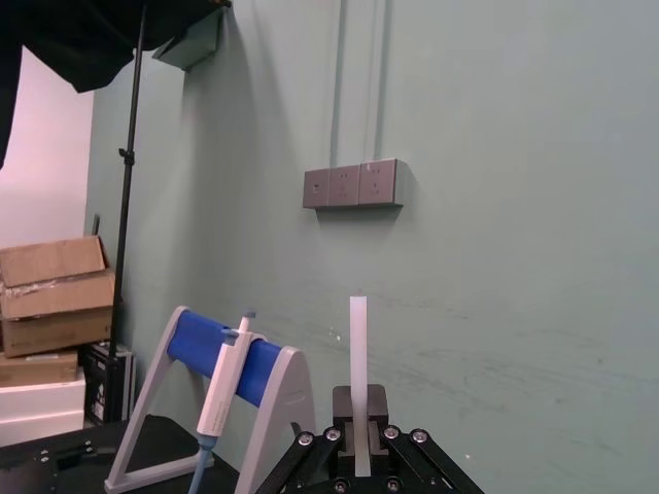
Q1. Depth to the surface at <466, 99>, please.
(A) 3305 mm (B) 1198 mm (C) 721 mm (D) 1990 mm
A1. (C)

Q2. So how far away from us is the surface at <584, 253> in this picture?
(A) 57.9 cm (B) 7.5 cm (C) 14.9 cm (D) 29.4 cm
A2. (A)

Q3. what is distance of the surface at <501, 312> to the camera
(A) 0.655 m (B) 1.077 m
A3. (A)

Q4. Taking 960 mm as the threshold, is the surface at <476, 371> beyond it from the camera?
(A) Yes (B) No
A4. (B)

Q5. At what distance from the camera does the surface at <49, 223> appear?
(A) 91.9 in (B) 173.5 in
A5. (A)

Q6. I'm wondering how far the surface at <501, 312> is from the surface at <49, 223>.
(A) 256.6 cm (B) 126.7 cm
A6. (A)

